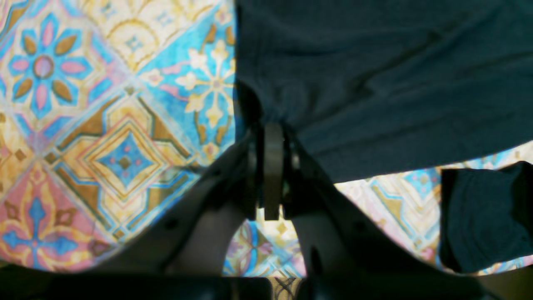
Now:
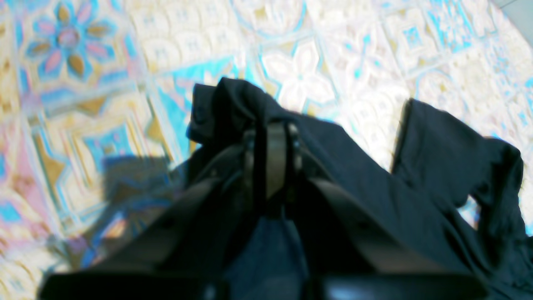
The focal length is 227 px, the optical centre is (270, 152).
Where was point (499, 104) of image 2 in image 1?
out of view
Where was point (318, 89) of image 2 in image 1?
out of view
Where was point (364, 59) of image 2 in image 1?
out of view
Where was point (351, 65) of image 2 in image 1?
out of view
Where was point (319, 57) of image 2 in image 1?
out of view
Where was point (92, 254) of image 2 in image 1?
out of view
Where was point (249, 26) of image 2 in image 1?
out of view
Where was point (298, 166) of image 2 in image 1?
on the gripper
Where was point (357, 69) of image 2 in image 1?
out of view
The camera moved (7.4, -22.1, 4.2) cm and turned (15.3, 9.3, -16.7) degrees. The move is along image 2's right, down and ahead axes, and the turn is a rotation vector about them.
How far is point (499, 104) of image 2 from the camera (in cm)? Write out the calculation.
In image 1: out of view, so can't triangulate
Depth ≈ 31.6 cm
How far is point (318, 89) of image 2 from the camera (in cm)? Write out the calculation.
In image 1: out of view, so can't triangulate
Depth ≈ 23.2 cm
